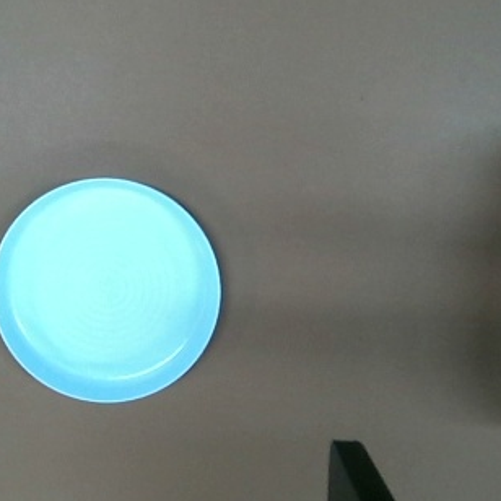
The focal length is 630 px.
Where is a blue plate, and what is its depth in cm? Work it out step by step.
Location: (106, 275)
Edge pixels: (25, 210), (186, 371)
Size in pixels = √((186 − 25)² + (371 − 210)²) = 228 px
Physical size ≈ 18.6 cm
Depth = focal length × physical size / size in pixels = 630 × 18.6 / 228 = 51.4 cm
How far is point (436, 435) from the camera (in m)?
0.552
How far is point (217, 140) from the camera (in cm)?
51.5
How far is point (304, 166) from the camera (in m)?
0.519
